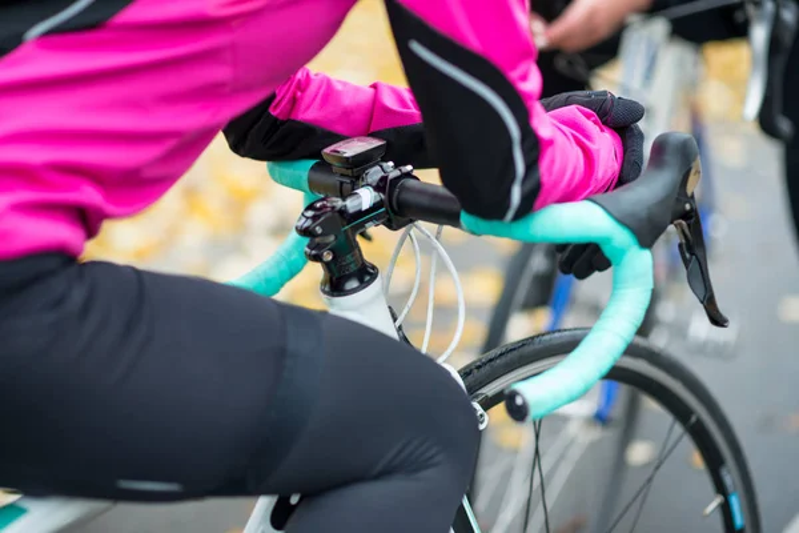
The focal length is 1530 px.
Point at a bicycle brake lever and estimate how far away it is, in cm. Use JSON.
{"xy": [697, 260], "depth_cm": 131.5}
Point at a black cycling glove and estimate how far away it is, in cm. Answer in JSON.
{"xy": [627, 173], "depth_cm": 131.7}
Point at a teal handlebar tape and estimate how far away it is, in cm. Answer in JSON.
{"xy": [610, 319], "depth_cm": 123.2}
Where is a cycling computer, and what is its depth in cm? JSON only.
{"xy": [354, 155], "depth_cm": 133.3}
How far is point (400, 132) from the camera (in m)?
1.412
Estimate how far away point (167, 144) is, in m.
1.149
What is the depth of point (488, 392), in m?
1.442
